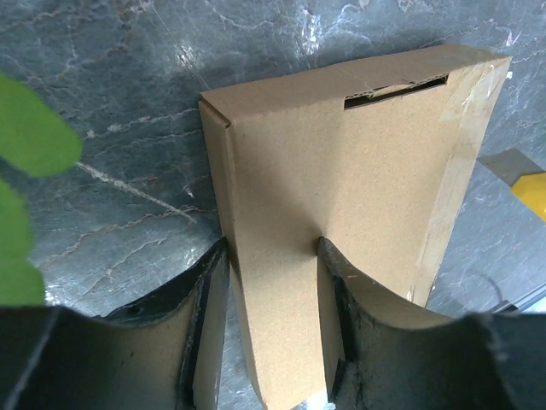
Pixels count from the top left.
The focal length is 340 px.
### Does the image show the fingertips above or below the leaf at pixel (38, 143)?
Below.

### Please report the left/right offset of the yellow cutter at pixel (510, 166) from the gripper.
Right 11.6 centimeters.

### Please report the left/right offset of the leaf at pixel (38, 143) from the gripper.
Left 6.9 centimeters.

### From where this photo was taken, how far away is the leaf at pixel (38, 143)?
9.9 centimeters.

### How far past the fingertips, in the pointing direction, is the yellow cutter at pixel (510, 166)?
3.7 centimeters.

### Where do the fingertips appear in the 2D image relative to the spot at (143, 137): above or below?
Below.

